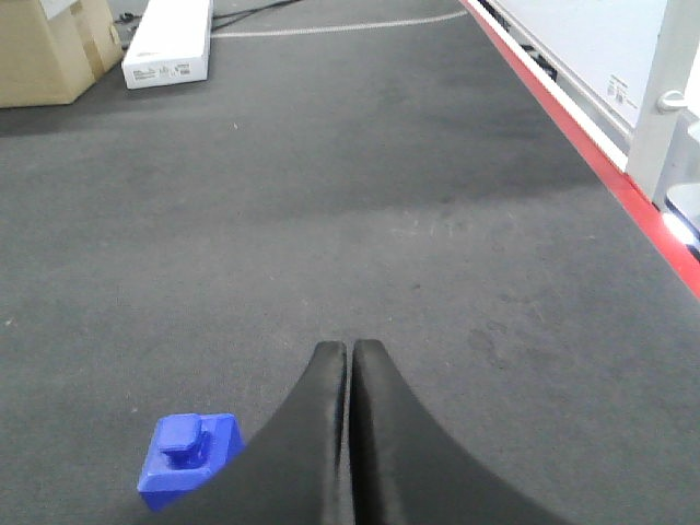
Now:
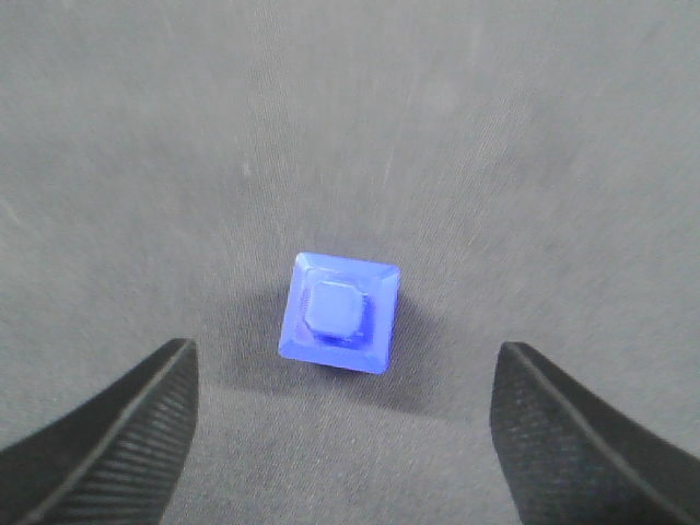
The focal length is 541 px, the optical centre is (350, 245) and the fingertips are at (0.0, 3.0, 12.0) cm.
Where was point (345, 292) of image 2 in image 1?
[188, 418]
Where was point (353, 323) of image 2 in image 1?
[193, 435]
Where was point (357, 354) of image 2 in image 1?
[200, 474]
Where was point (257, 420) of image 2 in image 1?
out of view
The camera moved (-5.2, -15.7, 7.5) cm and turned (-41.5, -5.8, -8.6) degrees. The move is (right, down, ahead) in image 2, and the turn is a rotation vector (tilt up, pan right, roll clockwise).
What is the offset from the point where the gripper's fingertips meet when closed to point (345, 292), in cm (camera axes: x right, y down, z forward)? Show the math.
Match in image 1: (188, 418)
Lens distortion: small
Corrected for the turn = (188, 418) rotated by (41.5, 5.8, 8.6) degrees = (248, -15)
Disparity in y = -15 - 292 = -307 px
Pixels from centre = -15 - 245 = -260 px
Depth = (focal length * move down - pixels from centre * move ahead) / disparity = (541 * (-15.7) - (-260) * 7.5) / (-307) = (-8493.7 - (-1950)) / (-307) = -6543.7 / (-307) = 21.3 cm
Right of the camera = (x - centre x) * depth / focal length = (345 - 350) * 21.3 / 541 = -0.2 cm
Down from the camera = (y - centre y) * depth / focal length = (292 - 245) * 21.3 / 541 = 1.9 cm
Offset = (right, down, depth) - fingertips = (-0.2, 1.9, 21.3) - (0.0, 3.0, 12.0) = (-0.2, -1.1, 9.3) cm
Would closing now pinch that exact spot? no
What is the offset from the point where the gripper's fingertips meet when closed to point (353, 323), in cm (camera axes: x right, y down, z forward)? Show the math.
Match in image 1: (193, 435)
Lens distortion: small
Corrected for the turn = (193, 435) rotated by (41.5, 5.8, 8.6) degrees = (253, 4)
Disparity in y = 4 - 323 = -319 px
Pixels from centre = 4 - 245 = -241 px
Depth = (focal length * move down - pixels from centre * move ahead) / disparity = (541 * (-15.7) - (-241) * 7.5) / (-319) = (-8493.7 - (-1807.5)) / (-319) = -6686.2 / (-319) = 21.0 cm
Right of the camera = (x - centre x) * depth / focal length = (353 - 350) * 21.0 / 541 = 0.1 cm
Down from the camera = (y - centre y) * depth / focal length = (323 - 245) * 21.0 / 541 = 3.0 cm
Offset = (right, down, depth) - fingertips = (0.1, 3.0, 21.0) - (0.0, 3.0, 12.0) = (0.1, 0.0, 9.0) cm
Would closing now pinch that exact spot? no
